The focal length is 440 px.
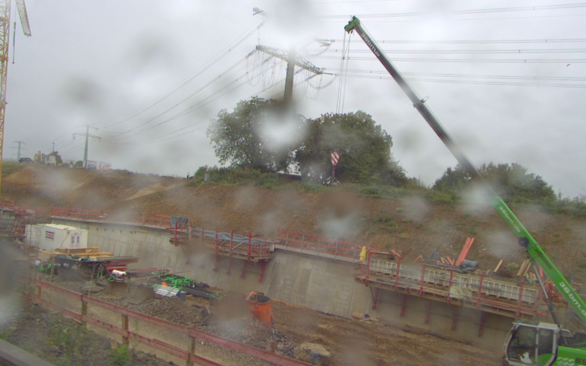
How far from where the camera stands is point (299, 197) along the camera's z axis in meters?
49.0

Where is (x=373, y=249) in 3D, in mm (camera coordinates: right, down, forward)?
(6560, 5233, 35868)

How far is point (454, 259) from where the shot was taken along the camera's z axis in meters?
32.4

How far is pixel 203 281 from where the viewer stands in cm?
4128

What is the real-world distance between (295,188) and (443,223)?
772 inches

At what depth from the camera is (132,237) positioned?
49566 millimetres

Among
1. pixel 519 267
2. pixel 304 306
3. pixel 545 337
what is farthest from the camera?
pixel 304 306

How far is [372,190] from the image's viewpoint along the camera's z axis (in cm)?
4631

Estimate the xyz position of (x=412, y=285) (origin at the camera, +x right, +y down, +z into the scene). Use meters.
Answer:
(7.71, 6.38, 28.23)

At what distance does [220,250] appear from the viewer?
38149mm

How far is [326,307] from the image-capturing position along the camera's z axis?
109 ft

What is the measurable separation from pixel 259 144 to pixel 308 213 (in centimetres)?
3061

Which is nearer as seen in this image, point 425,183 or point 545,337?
point 545,337

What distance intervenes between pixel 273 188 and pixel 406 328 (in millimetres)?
27805

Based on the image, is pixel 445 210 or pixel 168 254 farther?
pixel 168 254

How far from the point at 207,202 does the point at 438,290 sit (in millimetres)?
34015

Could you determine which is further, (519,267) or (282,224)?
(282,224)

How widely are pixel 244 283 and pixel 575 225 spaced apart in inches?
1051

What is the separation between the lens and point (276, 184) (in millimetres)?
55756

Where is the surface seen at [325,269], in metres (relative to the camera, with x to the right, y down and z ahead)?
(2.59, 6.57, 34.35)

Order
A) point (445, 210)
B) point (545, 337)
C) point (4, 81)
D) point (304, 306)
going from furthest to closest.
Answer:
point (4, 81), point (445, 210), point (304, 306), point (545, 337)

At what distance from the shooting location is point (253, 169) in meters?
59.2

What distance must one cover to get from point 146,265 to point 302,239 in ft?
46.4
